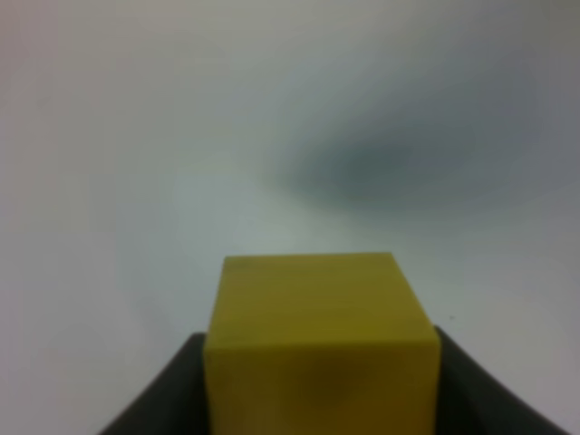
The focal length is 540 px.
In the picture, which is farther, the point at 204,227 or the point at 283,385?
the point at 204,227

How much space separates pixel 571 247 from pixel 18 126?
8.40 inches

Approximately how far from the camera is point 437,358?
100 mm

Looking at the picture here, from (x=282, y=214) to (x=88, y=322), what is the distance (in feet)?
0.321

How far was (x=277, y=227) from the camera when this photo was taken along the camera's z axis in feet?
0.692

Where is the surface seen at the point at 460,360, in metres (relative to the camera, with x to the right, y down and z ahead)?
(0.031, 0.025, 0.100)

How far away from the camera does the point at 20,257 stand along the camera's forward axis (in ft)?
0.763

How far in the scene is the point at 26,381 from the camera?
247 millimetres

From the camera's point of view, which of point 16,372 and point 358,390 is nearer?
point 358,390

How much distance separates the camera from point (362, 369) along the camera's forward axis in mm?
98

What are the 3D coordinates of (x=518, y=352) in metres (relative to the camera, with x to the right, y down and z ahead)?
(0.085, 0.049, 0.204)

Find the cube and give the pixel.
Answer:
(322, 334)

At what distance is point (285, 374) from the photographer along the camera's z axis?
0.098 meters

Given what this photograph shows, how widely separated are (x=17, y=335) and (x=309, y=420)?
18.7cm

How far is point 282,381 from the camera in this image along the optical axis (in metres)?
0.098

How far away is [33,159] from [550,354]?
212 millimetres

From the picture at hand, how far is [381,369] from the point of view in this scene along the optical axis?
9.9 centimetres
